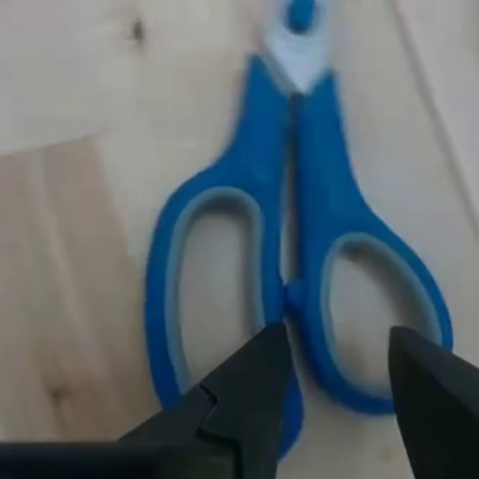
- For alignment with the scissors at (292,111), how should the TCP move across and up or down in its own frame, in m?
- 0.010 metres left, 0.050 metres up.
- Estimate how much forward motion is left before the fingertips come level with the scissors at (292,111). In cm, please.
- About 3.1 centimetres.
